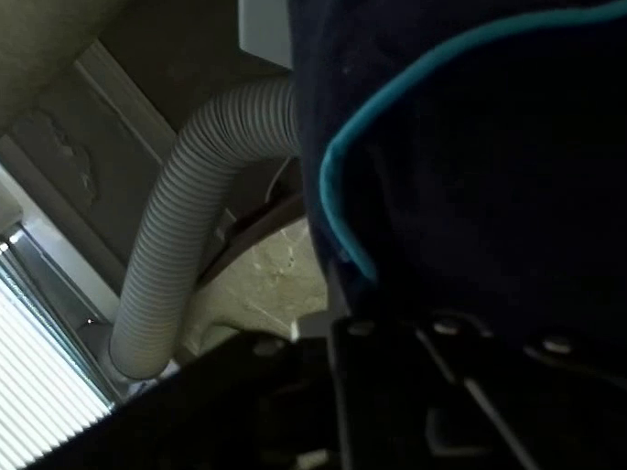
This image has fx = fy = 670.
Prompt: Which of the spot at pixel (149, 463) or the spot at pixel (230, 26) is the shorter distance from the camera?
Response: spot at pixel (149, 463)

Prompt: how far apart the spot at pixel (99, 254) and the spot at pixel (149, 463)
Report lengths in feet. Number only.
Response: 5.2

Prompt: Which is nearer to us in this shot, the spot at pixel (600, 372) or the spot at pixel (262, 197)?
Response: spot at pixel (600, 372)

Prompt: I need the actual distance from the spot at pixel (284, 222) to the spot at pixel (262, 197), not the on-screen one. Report lengths in feet. Number only.
Response: 2.1

Prompt: From this vantage point, how far off is the spot at pixel (284, 222) in feet? Number only.
Response: 3.9

Prompt: Tell me which of the spot at pixel (99, 254) and the spot at pixel (221, 300) is more distant from the lens.
Response: spot at pixel (99, 254)

